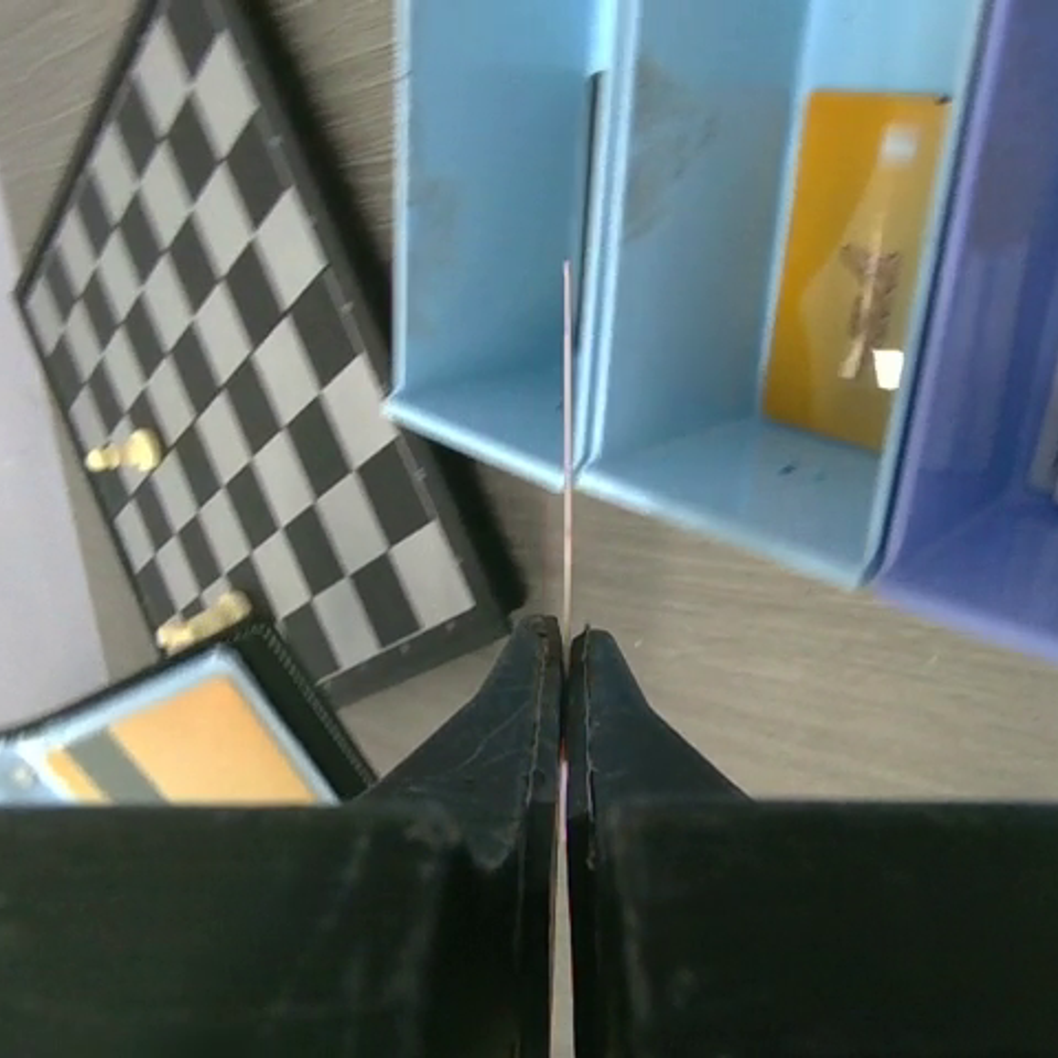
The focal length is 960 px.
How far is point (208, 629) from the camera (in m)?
0.463
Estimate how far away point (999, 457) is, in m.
0.218
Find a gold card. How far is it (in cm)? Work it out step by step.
Position in the image: (871, 148)
Edges: (819, 433), (881, 92)
Apparent span = sqrt((881 - 819)**2 + (433 - 92)**2) = 347 px
True span ~ 8.6 cm
Distance from the camera = focal length * true span / apparent span = 960 * 8.6 / 347 = 23.8 cm
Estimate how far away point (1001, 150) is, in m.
0.164
